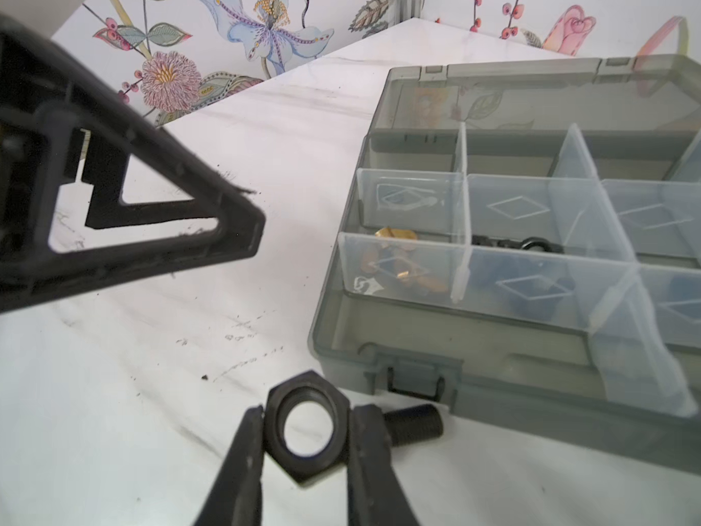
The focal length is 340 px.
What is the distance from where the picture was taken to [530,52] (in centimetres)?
46.8

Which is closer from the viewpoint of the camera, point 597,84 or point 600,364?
point 600,364

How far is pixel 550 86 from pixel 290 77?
13.11 inches

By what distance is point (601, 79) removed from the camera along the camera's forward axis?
40.3 centimetres

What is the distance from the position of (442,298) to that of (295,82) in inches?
15.38

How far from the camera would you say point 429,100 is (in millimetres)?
400

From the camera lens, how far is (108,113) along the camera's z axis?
7.6cm

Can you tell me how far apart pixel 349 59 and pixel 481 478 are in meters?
0.514

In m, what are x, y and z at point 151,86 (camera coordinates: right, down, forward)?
(-0.296, -0.245, 0.453)

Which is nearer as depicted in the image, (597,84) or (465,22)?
(597,84)

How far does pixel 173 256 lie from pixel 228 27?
0.518 metres

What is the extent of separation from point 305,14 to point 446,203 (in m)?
0.465

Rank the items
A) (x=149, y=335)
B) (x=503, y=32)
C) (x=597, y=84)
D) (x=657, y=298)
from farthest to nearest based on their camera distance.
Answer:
(x=503, y=32) → (x=597, y=84) → (x=149, y=335) → (x=657, y=298)

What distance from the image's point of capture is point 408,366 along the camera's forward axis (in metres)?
0.172

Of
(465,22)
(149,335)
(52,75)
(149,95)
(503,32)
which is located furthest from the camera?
(465,22)

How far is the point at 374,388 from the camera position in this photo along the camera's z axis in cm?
19.6

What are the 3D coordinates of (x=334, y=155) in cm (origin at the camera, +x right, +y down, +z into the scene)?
(-2.0, -10.9, 36.1)

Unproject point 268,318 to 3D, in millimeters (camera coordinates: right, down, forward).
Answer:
(-61, 37, 245)

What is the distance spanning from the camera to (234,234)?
10.6cm

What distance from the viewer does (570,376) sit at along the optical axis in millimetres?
215

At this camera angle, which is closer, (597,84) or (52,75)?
(52,75)

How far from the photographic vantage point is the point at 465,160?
24.5cm
